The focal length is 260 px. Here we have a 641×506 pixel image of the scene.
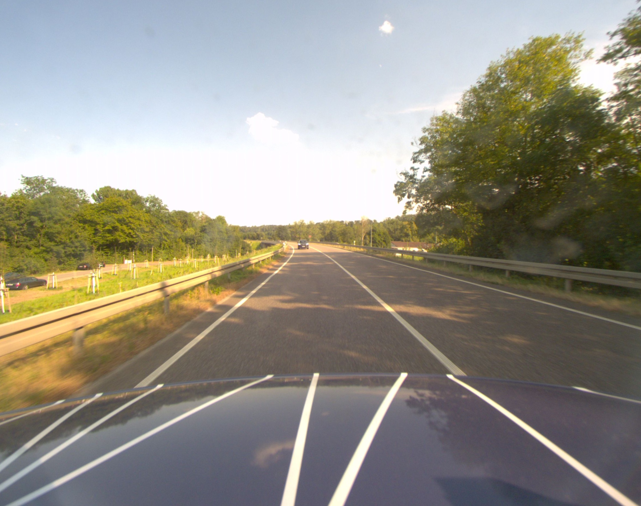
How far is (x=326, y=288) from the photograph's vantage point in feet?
29.1

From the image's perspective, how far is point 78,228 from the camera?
50827 mm

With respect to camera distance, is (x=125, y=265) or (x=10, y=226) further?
(x=125, y=265)

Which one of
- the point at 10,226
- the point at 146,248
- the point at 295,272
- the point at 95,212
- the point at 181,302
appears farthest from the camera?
the point at 146,248

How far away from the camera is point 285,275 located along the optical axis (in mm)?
12504

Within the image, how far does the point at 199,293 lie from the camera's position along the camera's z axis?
23.9 ft

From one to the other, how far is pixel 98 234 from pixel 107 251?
21.8ft

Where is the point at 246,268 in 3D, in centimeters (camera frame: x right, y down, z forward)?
(-342, 68, 1147)

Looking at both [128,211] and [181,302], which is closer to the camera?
[181,302]

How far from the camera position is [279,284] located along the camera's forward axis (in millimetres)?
9922

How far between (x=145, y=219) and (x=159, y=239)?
655cm

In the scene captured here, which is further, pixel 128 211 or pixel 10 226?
pixel 128 211

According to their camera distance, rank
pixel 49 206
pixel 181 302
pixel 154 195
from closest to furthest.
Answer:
pixel 181 302
pixel 49 206
pixel 154 195

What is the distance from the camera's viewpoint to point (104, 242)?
6270cm

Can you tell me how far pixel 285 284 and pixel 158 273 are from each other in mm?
40524

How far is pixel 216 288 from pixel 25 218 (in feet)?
191

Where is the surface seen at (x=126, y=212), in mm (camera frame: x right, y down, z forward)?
(-49418, -10143, 63212)

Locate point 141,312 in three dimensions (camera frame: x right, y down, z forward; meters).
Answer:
(-3.07, 1.00, 4.33)

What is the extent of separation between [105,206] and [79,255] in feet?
48.6

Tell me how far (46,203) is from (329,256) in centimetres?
5423

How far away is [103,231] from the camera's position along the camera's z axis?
60445 mm

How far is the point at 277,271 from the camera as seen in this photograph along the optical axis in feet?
46.3

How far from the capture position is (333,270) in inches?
545
